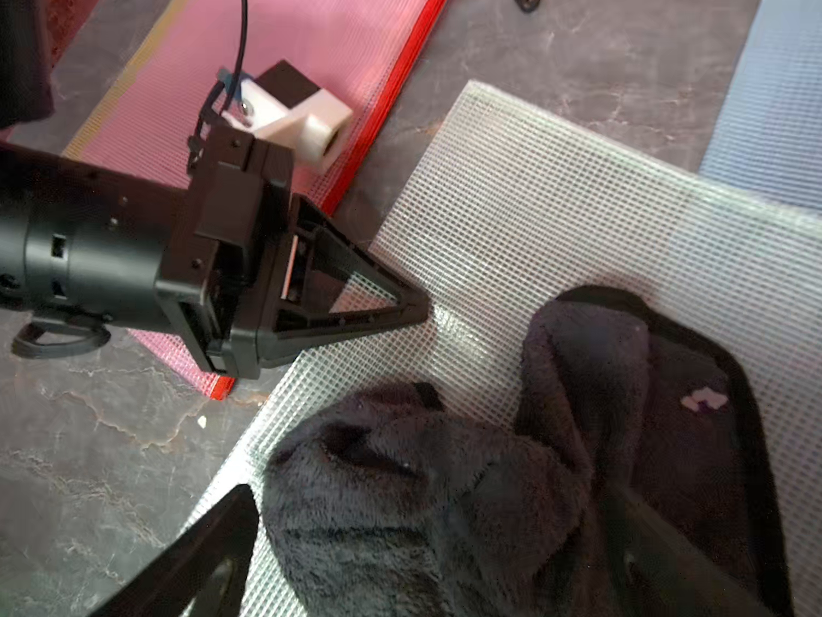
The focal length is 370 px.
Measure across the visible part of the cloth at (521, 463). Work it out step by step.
Real size: about 21.0 cm
Edge pixels: (265, 478), (763, 449)
Apparent size = sqrt((763 - 265)^2 + (478 - 449)^2) = 499 px
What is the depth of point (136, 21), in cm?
33.5
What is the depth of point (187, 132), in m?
0.277
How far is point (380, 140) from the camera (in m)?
0.233
